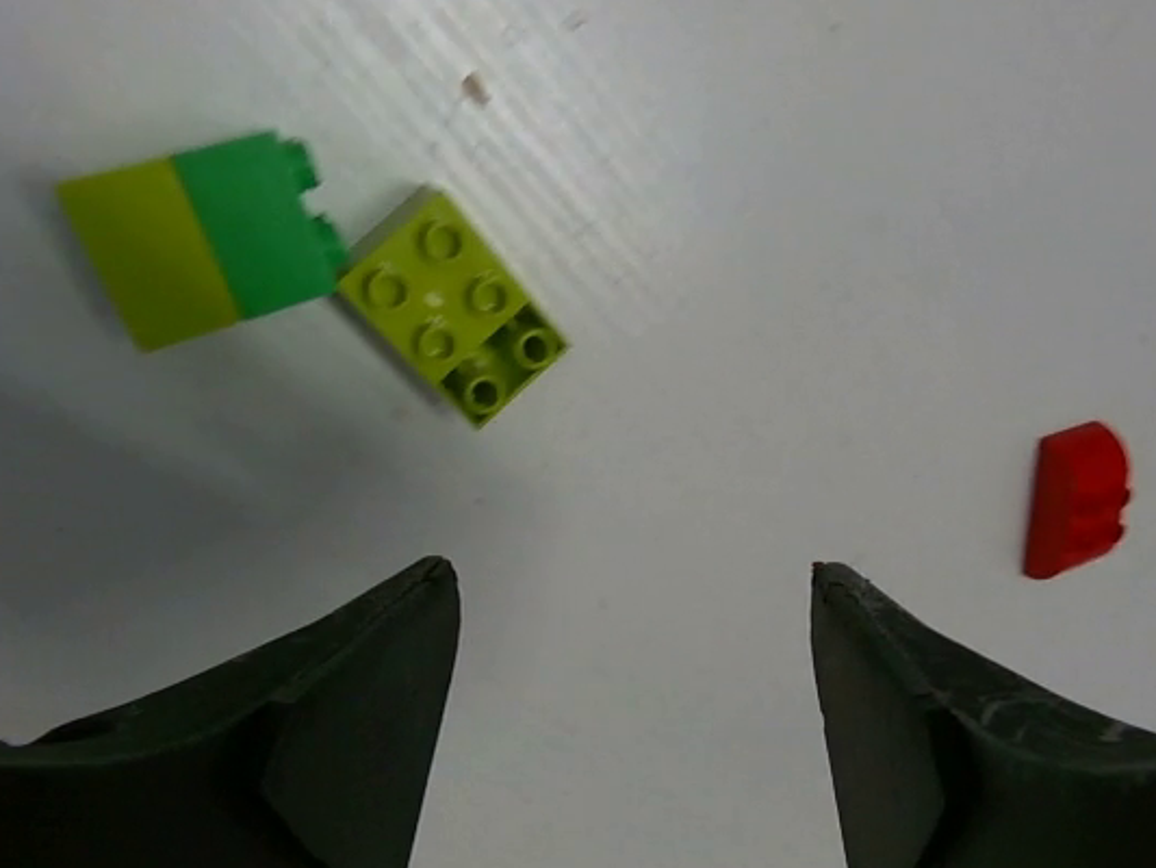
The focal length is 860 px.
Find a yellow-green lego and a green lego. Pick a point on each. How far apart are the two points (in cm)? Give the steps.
Yellow-green lego: at (131, 215), depth: about 15.2 cm
Green lego: at (280, 257), depth: about 16.5 cm
Offset in the image plane: about 2.2 cm
Depth offset = 16.5 - 15.2 = 1.3 cm
Distance = sqrt(offset in the image plane^2 + depth offset^2) = sqrt(2.2^2 + 1.3^2) = 2.6 cm
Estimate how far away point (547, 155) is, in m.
0.21
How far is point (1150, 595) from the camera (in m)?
0.41
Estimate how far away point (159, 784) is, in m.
0.06
